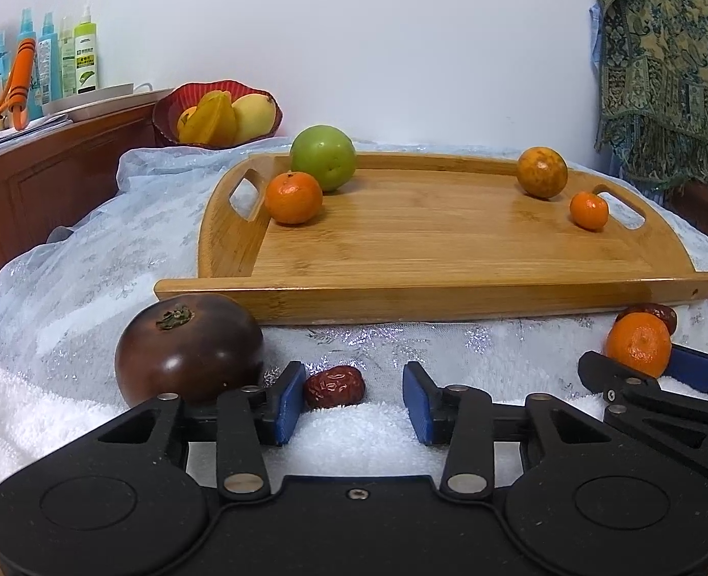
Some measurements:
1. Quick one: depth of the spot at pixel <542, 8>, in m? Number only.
0.573
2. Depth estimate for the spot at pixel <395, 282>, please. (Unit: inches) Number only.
7.1
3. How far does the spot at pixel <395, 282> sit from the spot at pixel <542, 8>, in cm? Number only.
80.5
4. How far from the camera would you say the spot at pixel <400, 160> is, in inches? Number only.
15.4
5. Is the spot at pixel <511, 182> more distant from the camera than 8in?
yes
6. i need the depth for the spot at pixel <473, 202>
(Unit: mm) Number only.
322
